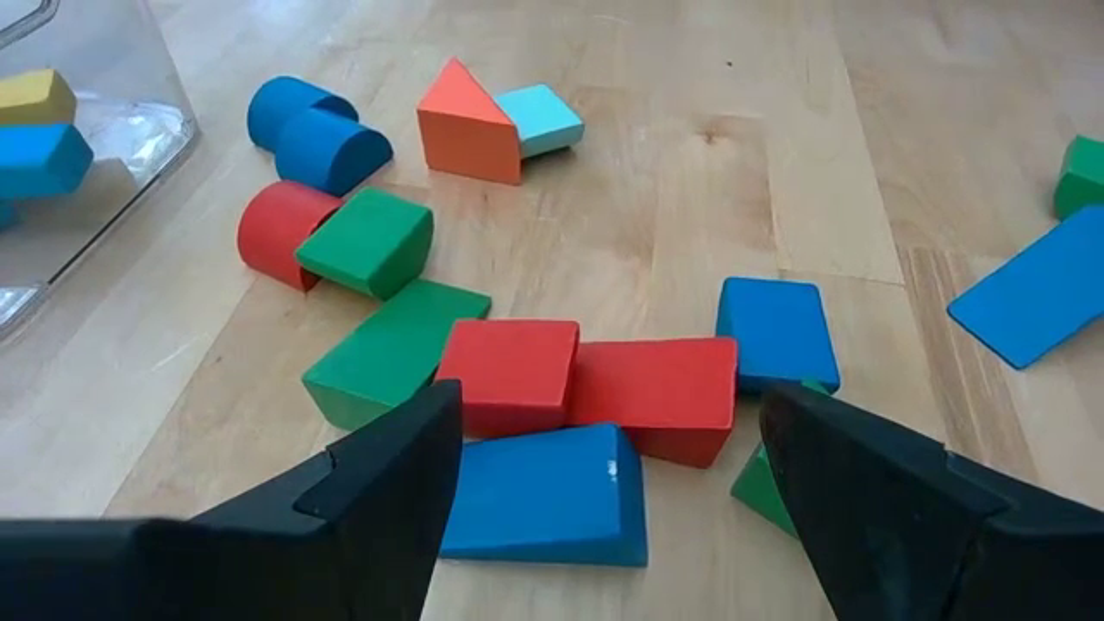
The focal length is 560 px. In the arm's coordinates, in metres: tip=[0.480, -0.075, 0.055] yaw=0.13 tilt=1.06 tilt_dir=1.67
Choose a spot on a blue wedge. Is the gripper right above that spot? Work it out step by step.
Blue wedge: pixel (539, 494)
Spot straight below the gripper: (591, 482)
Offset right in the image ≈ -0.012 m
Offset up in the image ≈ -0.001 m
Image right, in the arm's axes = (cos(yaw), sin(yaw)) = (cos(0.13), sin(0.13)) = (0.992, 0.130)
Image up, in the arm's axes = (-sin(yaw), cos(yaw)) = (-0.130, 0.992)
Move = offset right × image right + offset up × image up = -0.012 × (0.992, 0.130) + (-0.001) × (-0.130, 0.992) = (-0.012, -0.003) m
New position = tip + move = (0.480, -0.075) + (-0.012, -0.003) = (0.468, -0.078) m
Distance to move = √((-0.012)² + (-0.003)²) = 0.012 m
Lined up (within 0.02 m)? 0.012 < 0.02, so yes
